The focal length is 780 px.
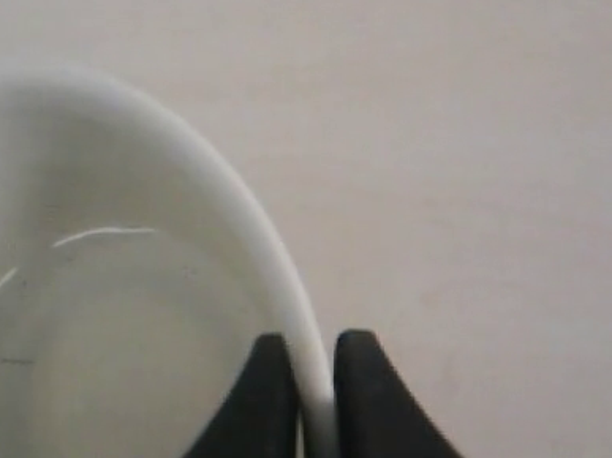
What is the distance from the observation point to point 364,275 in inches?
7.80

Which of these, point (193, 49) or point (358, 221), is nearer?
point (358, 221)

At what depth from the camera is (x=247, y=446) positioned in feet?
0.281

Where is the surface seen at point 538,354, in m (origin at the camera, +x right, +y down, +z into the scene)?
(0.053, 0.029, 0.180)

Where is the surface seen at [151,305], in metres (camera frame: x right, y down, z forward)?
(-0.029, 0.014, 0.149)

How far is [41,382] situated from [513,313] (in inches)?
4.08

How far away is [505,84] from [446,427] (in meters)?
0.084

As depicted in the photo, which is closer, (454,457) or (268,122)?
(454,457)

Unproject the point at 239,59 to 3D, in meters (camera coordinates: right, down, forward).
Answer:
(-0.019, -0.049, 0.221)

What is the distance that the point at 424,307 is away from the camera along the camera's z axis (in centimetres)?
19.1

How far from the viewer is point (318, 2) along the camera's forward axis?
21.3 centimetres

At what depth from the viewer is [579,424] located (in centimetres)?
17.5

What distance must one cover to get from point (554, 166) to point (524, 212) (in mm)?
13

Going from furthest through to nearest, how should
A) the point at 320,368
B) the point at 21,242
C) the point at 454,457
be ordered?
the point at 21,242 → the point at 320,368 → the point at 454,457

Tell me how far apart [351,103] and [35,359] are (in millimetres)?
101

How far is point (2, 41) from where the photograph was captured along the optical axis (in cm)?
25.8

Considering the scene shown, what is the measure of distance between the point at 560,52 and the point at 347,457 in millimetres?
132

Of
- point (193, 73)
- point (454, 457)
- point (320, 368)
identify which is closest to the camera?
point (454, 457)

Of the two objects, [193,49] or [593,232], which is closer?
[593,232]

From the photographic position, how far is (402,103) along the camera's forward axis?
200 millimetres

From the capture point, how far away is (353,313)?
19.8cm

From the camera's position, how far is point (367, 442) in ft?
0.283

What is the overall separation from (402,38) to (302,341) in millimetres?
115
